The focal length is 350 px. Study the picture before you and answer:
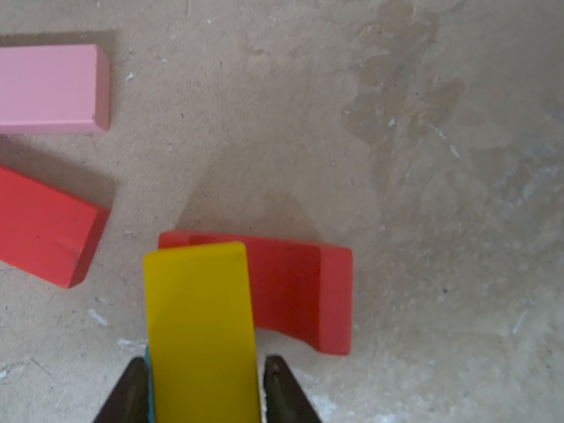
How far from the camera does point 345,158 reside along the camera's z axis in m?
0.147

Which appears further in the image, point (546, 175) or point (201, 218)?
point (546, 175)

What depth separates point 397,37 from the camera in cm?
15.2

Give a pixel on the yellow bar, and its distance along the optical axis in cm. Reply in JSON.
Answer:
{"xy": [200, 301], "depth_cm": 9.1}

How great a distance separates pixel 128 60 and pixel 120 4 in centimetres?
2.4

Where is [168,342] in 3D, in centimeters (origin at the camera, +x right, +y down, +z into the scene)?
(-2.9, 3.1, 8.7)

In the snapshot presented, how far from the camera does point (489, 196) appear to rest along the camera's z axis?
0.512 feet

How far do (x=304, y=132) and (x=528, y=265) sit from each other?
9.5 centimetres

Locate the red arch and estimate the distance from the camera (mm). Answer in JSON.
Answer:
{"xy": [300, 296], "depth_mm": 120}

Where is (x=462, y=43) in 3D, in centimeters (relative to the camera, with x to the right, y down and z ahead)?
(7.0, -6.4, 15.6)

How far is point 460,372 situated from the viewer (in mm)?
152

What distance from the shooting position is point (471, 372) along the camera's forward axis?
15.3cm

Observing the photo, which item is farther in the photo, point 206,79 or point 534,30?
point 534,30

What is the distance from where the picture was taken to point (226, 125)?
0.456 feet

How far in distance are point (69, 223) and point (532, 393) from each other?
0.178m

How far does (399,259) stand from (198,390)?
0.304 ft

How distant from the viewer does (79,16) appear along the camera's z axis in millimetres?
129

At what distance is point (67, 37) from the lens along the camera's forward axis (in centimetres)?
12.8
